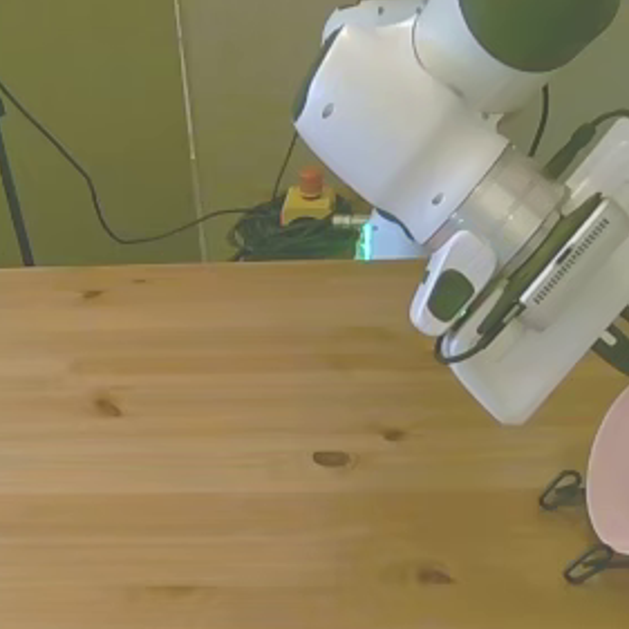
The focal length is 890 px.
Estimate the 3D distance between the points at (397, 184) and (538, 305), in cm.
12.0
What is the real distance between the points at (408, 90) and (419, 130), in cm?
2.7
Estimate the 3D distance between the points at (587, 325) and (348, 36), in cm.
23.7
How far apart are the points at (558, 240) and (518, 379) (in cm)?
9.1
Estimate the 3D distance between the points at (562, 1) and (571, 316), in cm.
19.0
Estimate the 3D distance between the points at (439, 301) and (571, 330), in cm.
8.8
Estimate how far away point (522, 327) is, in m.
0.57
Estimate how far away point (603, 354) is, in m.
0.57
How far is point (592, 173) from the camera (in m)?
0.56
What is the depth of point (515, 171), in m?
0.54
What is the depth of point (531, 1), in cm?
49.7
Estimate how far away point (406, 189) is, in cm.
54.9
